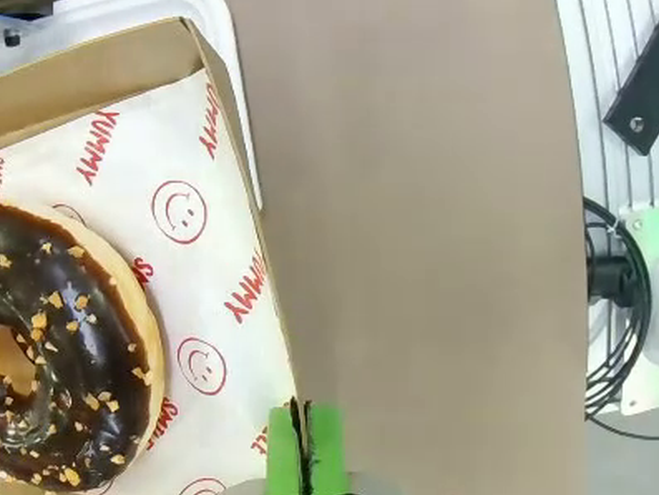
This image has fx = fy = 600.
Length of the straight line joining the point at (x=221, y=323) and the point at (x=458, y=17)?
Options: 28.8 inches | 13.7 inches

13.7 inches

How much distance lies between the point at (x=546, y=279) and the point at (x=507, y=253), point to point?
Options: 0.8 inches | 3.5 inches | 1.7 inches | 0.4 inches

1.7 inches

Tell me how far into the scene the point at (x=613, y=407) sits, measured from the camera.
Options: 11.3 inches | 24.5 inches | 16.7 inches | 7.7 inches

24.5 inches

distance from camera to the point at (x=546, y=279)?
Options: 18.3 inches | 28.4 inches | 68.3 inches | 44.0 inches

18.3 inches

